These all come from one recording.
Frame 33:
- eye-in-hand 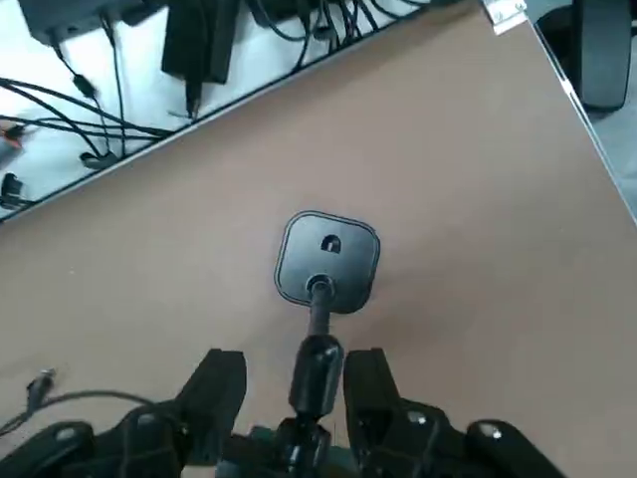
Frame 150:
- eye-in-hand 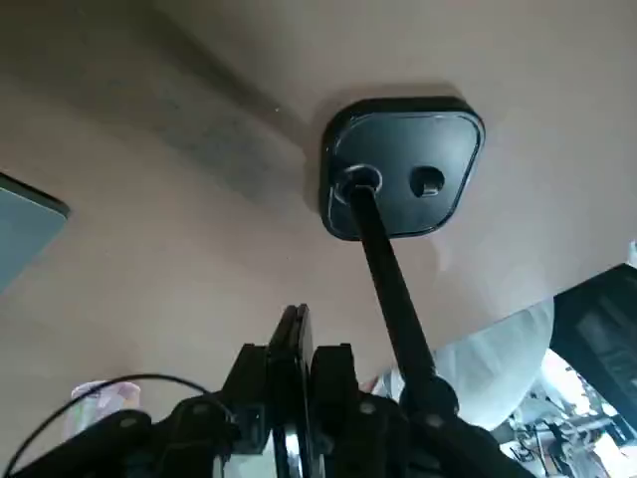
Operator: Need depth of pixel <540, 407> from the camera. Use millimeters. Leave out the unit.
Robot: 4222
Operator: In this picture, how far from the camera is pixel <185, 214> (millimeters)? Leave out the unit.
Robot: 309
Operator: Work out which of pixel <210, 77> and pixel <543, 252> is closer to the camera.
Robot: pixel <210, 77>
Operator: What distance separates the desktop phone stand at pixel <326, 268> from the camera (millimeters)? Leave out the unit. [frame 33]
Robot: 494
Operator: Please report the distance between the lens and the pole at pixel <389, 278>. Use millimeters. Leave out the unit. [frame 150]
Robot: 238
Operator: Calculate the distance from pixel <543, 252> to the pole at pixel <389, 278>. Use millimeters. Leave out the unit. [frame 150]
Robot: 326
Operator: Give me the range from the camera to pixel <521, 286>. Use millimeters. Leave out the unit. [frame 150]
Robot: 523
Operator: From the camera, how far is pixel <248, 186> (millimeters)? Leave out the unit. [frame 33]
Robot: 515
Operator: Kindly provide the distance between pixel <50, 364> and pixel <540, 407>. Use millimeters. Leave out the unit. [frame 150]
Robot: 4967
